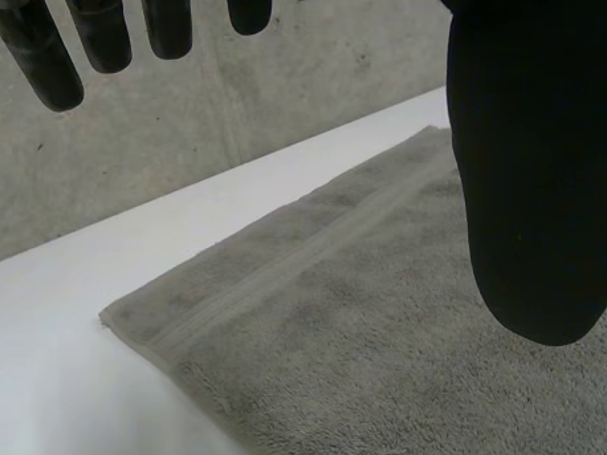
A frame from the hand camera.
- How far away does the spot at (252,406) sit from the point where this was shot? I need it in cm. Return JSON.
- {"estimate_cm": 25.5}
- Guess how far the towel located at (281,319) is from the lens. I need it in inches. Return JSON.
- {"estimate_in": 12.4}
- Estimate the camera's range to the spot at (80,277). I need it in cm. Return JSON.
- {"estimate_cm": 45.3}
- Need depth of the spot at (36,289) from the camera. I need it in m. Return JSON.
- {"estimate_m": 0.451}
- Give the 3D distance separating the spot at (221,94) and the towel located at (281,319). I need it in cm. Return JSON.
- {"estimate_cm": 38.2}
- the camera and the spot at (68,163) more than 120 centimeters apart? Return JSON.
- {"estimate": false}
